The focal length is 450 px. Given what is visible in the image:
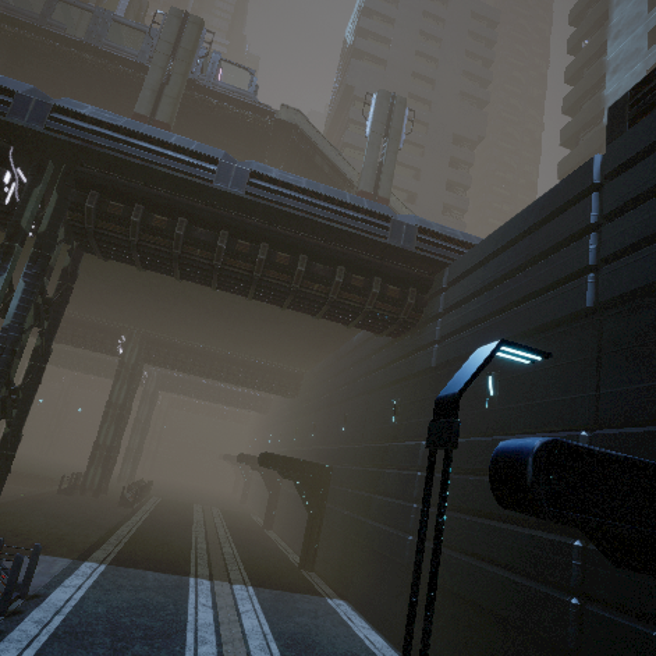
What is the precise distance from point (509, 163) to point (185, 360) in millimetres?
68483

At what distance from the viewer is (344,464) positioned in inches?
800

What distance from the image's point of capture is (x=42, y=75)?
30.6 m

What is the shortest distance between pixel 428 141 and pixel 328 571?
4645 cm

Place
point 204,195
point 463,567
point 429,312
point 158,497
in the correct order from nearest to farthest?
point 463,567
point 204,195
point 429,312
point 158,497

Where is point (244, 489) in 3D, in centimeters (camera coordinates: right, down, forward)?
(-936, 1814, 4783)

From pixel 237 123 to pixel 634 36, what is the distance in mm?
26729

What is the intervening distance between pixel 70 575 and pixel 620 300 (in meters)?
15.6

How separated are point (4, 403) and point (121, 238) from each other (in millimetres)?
6092

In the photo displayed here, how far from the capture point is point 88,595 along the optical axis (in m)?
11.1

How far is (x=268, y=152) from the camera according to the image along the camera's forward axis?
34.9m

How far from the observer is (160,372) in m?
46.3

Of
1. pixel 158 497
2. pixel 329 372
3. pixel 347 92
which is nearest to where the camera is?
pixel 329 372

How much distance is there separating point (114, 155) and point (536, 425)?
13.4 metres

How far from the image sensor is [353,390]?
71.1ft

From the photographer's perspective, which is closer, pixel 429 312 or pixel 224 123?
pixel 429 312

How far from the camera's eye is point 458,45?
56778 millimetres

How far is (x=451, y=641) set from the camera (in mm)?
9890

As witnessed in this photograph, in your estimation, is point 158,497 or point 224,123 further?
point 158,497

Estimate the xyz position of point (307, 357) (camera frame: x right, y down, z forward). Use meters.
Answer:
(-1.48, 2.12, 30.40)

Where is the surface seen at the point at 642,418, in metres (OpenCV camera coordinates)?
(5.08, 1.50, 7.33)

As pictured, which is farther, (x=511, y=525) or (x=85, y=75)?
(x=85, y=75)

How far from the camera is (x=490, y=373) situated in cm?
1142
